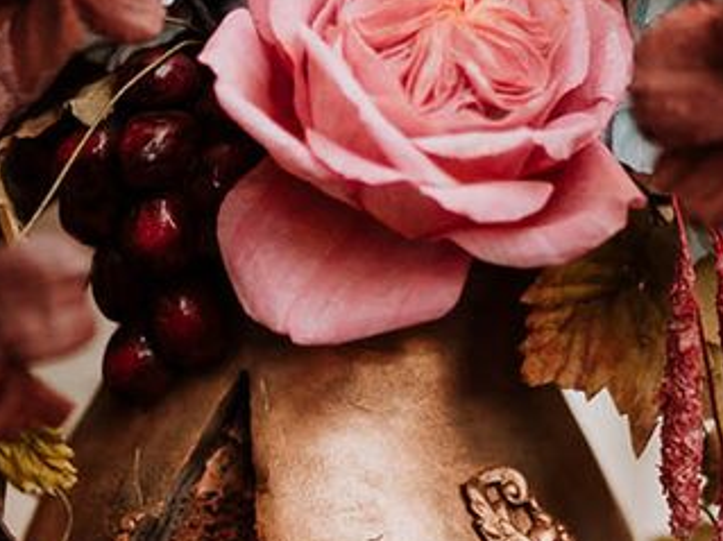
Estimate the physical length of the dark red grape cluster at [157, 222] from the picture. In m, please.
0.072 m
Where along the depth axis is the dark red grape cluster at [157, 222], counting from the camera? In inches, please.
22.0 in
